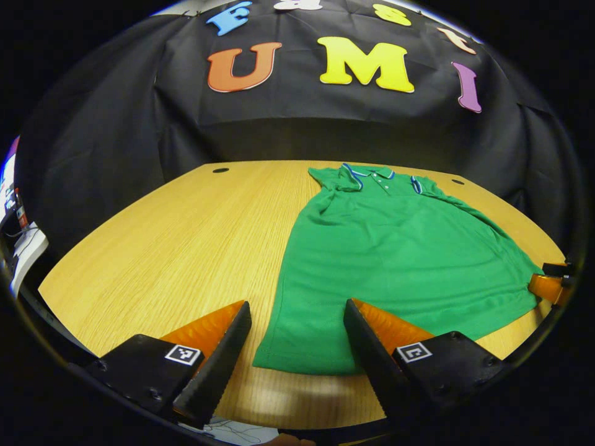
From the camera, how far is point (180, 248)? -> roughly 9.0 in
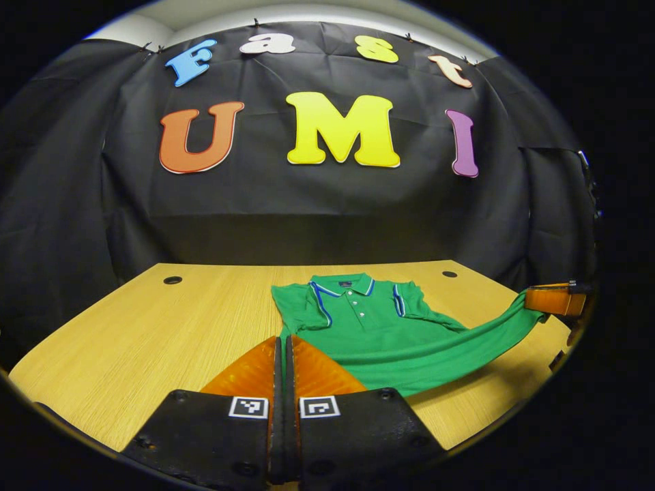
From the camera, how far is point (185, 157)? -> roughly 20.7 in
